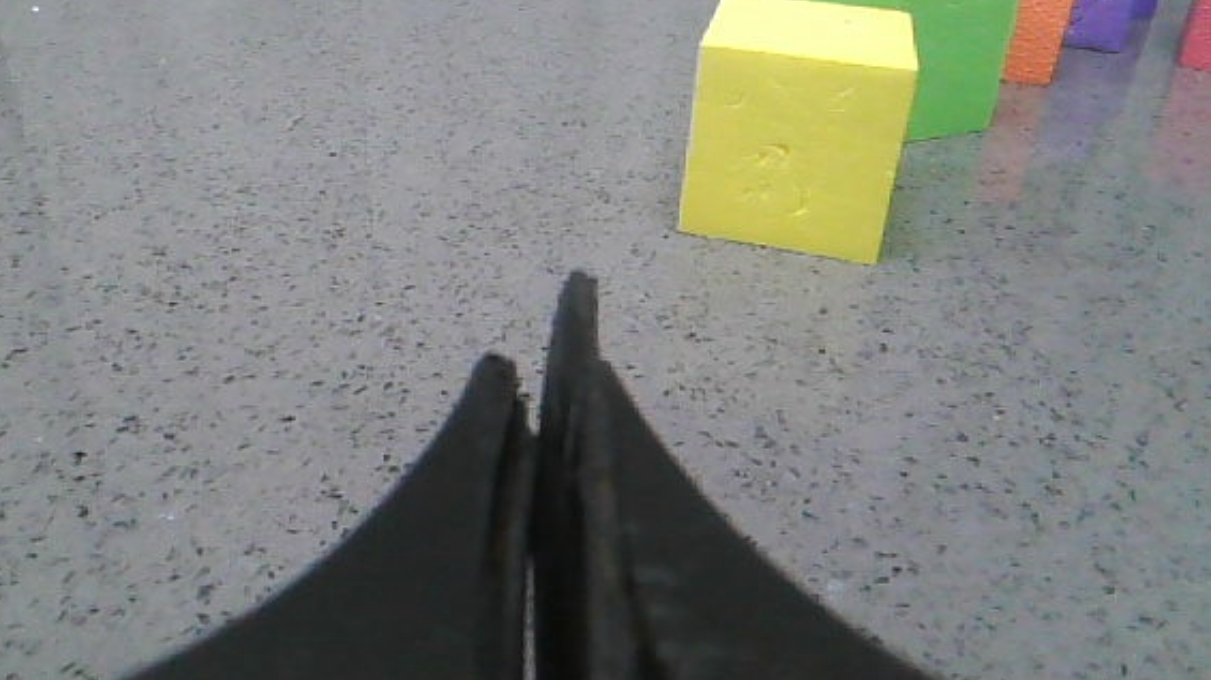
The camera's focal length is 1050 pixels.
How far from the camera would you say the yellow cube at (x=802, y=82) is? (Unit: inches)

11.6 in.

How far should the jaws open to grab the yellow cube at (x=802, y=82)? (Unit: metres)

0.058 m.

